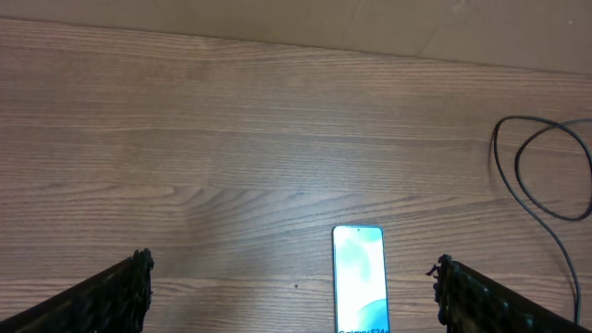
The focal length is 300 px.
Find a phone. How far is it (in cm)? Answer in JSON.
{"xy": [358, 244], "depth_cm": 43.7}
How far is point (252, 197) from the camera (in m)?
0.44
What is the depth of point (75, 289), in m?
0.07
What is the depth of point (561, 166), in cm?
53.2
